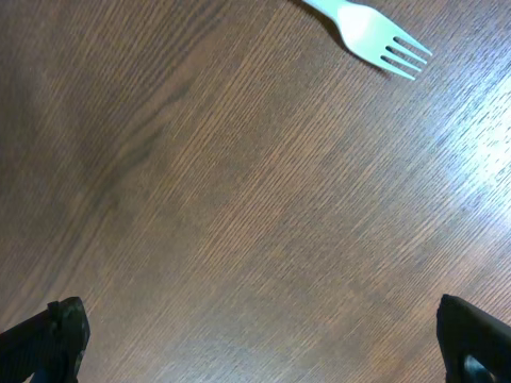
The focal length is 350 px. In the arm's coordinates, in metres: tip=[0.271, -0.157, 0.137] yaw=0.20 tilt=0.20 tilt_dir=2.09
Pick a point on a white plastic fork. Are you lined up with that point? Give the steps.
White plastic fork: at (371, 33)
Where the gripper would land: (268, 190)
Offset right in the picture ≈ 0.060 m
Offset up in the picture ≈ 0.098 m
Picture right, in the arm's axes = (cos(yaw), sin(yaw)) = (cos(0.20), sin(0.20)) = (0.980, 0.199)
Picture up, in the arm's axes = (-sin(yaw), cos(yaw)) = (-0.199, 0.980)
Move = offset right × picture right + offset up × picture up = 0.060 × (0.980, 0.199) + 0.098 × (-0.199, 0.980) = (0.039, 0.108) m
New position = tip + move = (0.271, -0.157) + (0.039, 0.108) = (0.310, -0.049) m
Distance to move = √(0.039² + 0.108²) = 0.115 m
Lined up (within 0.02 m)? 0.115 ≥ 0.02, so no
